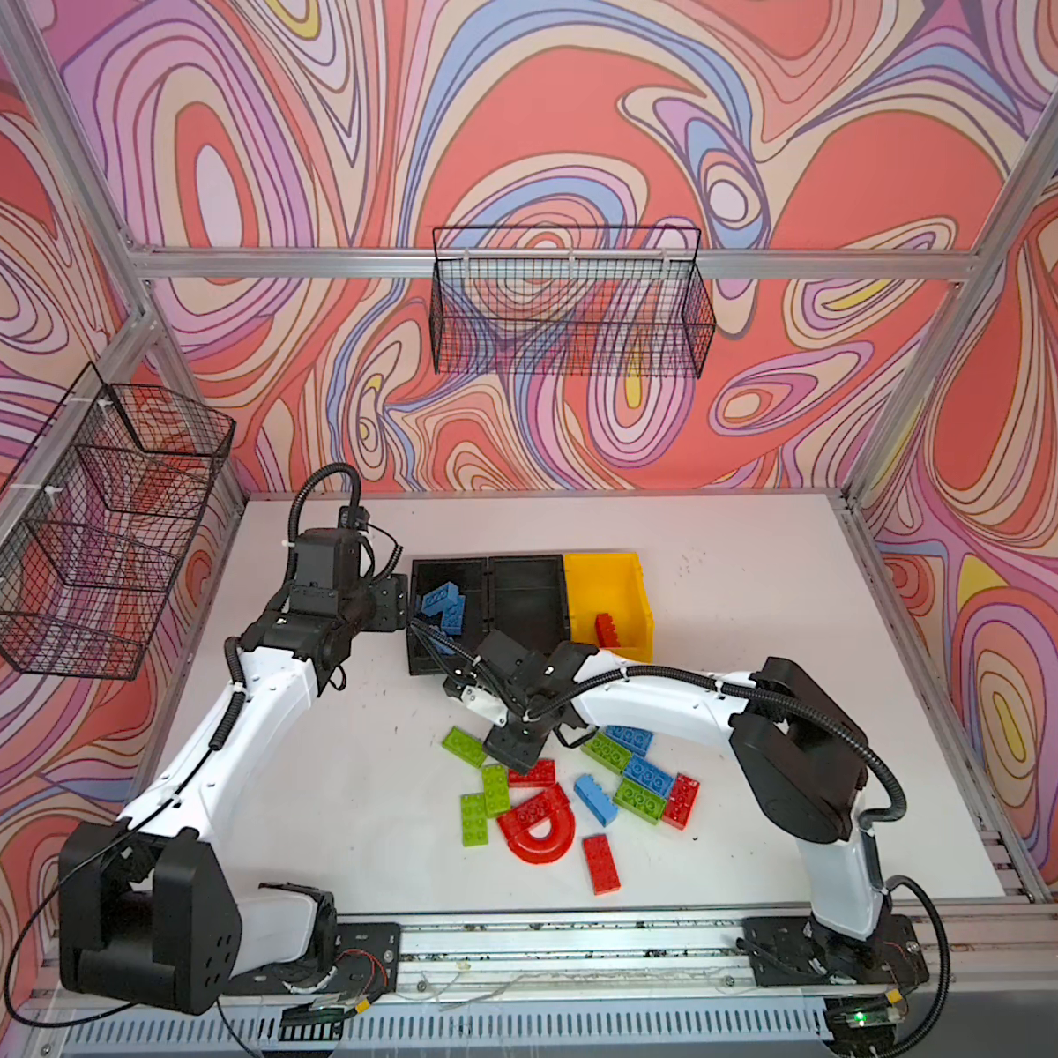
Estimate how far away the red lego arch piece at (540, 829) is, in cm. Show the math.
Real size: about 9.3 cm
Opposite edges: (509, 848), (572, 810)
Apparent size = sqrt((572 - 509)^2 + (848 - 810)^2) = 74 px
Focal length: about 650 px
Distance = focal length * real size / apparent size = 650 * 9.3 / 74 = 81.7 cm
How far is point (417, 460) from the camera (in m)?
1.226
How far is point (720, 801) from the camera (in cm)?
86.1
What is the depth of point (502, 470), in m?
1.249
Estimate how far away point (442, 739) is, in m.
0.914
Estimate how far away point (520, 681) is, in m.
0.711
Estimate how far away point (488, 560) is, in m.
1.047
